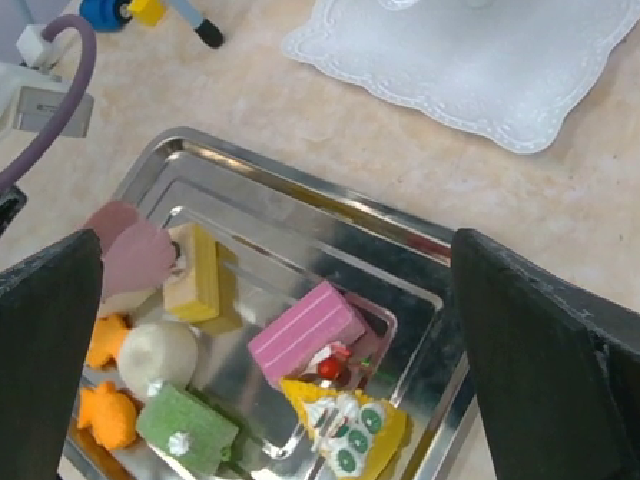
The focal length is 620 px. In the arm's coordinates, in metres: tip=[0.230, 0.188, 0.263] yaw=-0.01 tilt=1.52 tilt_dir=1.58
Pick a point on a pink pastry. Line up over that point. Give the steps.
Pink pastry: pixel (320, 323)
Where the gripper would land: (479, 453)
Error right in the image ~ -0.078 m
Error up in the image ~ 0.076 m
Image right, in the arm's axes = (cos(yaw), sin(yaw)) = (cos(-0.01), sin(-0.01)) = (1.000, -0.010)
Image up, in the arm's axes = (-sin(yaw), cos(yaw)) = (0.010, 1.000)
Move = error right * image right + error up * image up = -0.078 * (1.000, -0.010) + 0.076 * (0.010, 1.000) = (-0.077, 0.077) m
New position = tip + move = (0.230, 0.188) + (-0.077, 0.077) = (0.153, 0.265) m
Length of the move = sqrt((-0.077)**2 + 0.077**2) = 0.109 m
Lined up before the move (within 0.02 m)? 0.109 >= 0.02, so no
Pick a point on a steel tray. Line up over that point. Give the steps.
Steel tray: pixel (307, 232)
Where the gripper would land: (479, 453)
Error right in the image ~ -0.095 m
Error up in the image ~ 0.157 m
Image right, in the arm's axes = (cos(yaw), sin(yaw)) = (cos(-0.01), sin(-0.01)) = (1.000, -0.010)
Image up, in the arm's axes = (-sin(yaw), cos(yaw)) = (0.010, 1.000)
Move = error right * image right + error up * image up = -0.095 * (1.000, -0.010) + 0.157 * (0.010, 1.000) = (-0.093, 0.158) m
New position = tip + move = (0.230, 0.188) + (-0.093, 0.158) = (0.137, 0.346) m
Length of the move = sqrt((-0.093)**2 + 0.158**2) = 0.183 m
Lined up before the move (within 0.02 m)? 0.183 >= 0.02, so no
